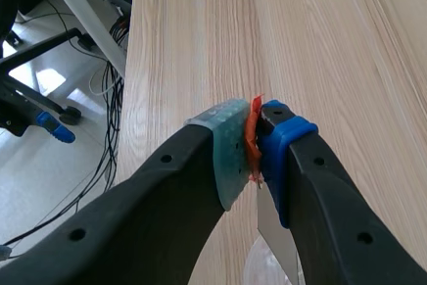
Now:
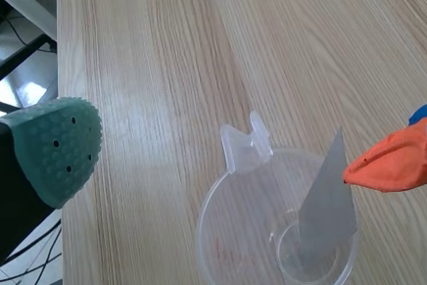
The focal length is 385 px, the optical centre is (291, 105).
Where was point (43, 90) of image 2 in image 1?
[63, 79]
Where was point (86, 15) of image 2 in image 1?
[154, 51]
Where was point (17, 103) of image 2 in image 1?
[34, 86]
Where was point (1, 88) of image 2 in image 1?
[23, 69]
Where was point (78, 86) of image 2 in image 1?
[140, 113]
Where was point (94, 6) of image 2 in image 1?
[162, 45]
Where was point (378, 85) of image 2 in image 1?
[389, 172]
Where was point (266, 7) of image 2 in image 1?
[309, 84]
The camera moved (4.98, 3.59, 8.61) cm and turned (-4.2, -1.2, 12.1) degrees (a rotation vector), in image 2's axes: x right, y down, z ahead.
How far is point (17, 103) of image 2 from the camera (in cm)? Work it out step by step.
Match in image 1: (34, 86)
Lens distortion: too large to triangulate
Depth ≈ 150.2 cm
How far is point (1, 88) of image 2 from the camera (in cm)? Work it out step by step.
Match in image 1: (23, 69)
Lens distortion: too large to triangulate
Depth ≈ 156.1 cm
